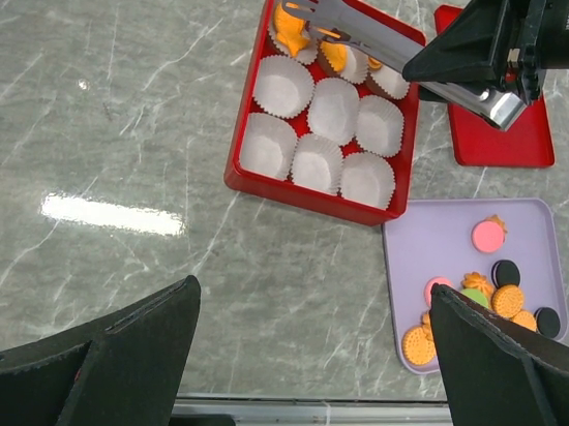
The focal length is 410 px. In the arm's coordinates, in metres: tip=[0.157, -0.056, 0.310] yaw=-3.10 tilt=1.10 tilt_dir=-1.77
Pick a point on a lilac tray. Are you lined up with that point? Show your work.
Lilac tray: at (428, 245)
Spot straight below the gripper: (202, 301)
Error right in the image ≈ 0.284 m
Error up in the image ≈ 0.078 m
Image right, in the arm's axes = (cos(yaw), sin(yaw)) = (cos(-3.10), sin(-3.10)) = (-0.999, -0.042)
Image up, in the arm's axes = (-sin(yaw), cos(yaw)) = (0.042, -0.999)
Move = error right × image right + error up × image up = 0.284 × (-0.999, -0.042) + 0.078 × (0.042, -0.999) = (-0.280, -0.090) m
New position = tip + move = (0.157, -0.056) + (-0.280, -0.090) = (-0.123, -0.146) m
Length of the move = √((-0.280)² + (-0.090)²) = 0.294 m
Lined up (within 0.02 m)? 0.294 ≥ 0.02, so no
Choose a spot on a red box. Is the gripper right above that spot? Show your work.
Red box: at (242, 180)
Spot straight below the gripper: (202, 301)
Error right in the image ≈ 0.027 m
Error up in the image ≈ 0.122 m
Image right, in the arm's axes = (cos(yaw), sin(yaw)) = (cos(-3.10), sin(-3.10)) = (-0.999, -0.042)
Image up, in the arm's axes = (-sin(yaw), cos(yaw)) = (0.042, -0.999)
Move = error right × image right + error up × image up = 0.027 × (-0.999, -0.042) + 0.122 × (0.042, -0.999) = (-0.022, -0.123) m
New position = tip + move = (0.157, -0.056) + (-0.022, -0.123) = (0.135, -0.179) m
Length of the move = √((-0.022)² + (-0.123)²) = 0.125 m
Lined up (within 0.02 m)? 0.125 ≥ 0.02, so no
